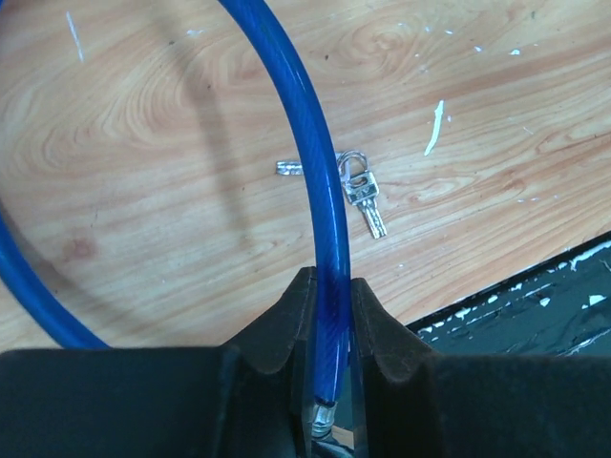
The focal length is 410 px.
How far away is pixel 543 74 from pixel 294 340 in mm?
258

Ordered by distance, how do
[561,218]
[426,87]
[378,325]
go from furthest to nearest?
[561,218], [426,87], [378,325]

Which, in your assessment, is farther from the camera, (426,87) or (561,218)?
(561,218)

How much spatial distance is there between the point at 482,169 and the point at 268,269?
0.481 ft

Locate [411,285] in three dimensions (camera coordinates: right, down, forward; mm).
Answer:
(67, 36, 255)

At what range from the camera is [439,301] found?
0.851 ft

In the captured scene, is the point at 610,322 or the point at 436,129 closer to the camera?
the point at 436,129

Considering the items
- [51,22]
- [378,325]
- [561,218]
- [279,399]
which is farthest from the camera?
[561,218]

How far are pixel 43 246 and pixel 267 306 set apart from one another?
0.390 ft

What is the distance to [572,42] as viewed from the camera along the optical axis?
252 millimetres

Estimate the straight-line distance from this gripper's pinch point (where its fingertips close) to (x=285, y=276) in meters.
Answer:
0.094

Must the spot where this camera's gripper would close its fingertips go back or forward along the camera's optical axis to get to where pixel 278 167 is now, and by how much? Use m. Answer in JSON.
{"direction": "forward", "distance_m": 0.082}

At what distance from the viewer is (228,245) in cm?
23.3

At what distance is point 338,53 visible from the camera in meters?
0.229

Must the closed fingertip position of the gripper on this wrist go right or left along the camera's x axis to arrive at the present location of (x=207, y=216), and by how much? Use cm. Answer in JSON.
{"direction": "left", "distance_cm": 6.4}

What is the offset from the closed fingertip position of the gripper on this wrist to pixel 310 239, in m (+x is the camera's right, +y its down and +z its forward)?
(-0.007, -0.014, 0.091)

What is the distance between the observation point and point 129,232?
0.733 feet

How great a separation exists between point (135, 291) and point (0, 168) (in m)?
0.086

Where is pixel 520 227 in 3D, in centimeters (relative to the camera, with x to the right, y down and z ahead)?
(14.3, -0.1, 26.3)

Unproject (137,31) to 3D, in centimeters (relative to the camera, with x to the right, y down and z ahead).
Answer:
(-8.3, -9.8, 21.2)

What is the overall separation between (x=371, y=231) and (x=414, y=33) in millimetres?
118

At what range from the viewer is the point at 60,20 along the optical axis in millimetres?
206

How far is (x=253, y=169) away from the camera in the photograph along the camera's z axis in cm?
23.0

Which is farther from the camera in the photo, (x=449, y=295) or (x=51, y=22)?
(x=449, y=295)

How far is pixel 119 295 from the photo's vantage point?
0.744 feet

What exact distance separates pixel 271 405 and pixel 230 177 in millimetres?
188

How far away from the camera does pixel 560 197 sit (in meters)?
0.265
